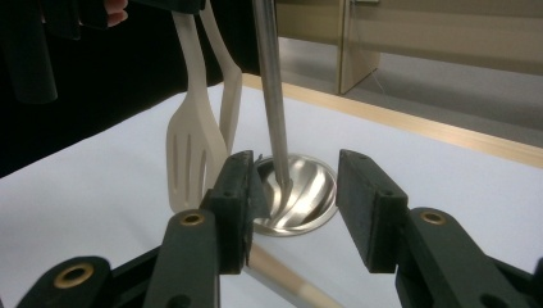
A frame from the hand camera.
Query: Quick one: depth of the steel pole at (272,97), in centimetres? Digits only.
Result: 27.9
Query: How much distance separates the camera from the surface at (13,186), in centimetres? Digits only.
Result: 42.7
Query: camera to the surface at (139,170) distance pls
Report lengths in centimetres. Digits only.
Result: 43.3
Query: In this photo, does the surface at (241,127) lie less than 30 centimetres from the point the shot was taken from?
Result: no
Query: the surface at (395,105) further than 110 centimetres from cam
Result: yes
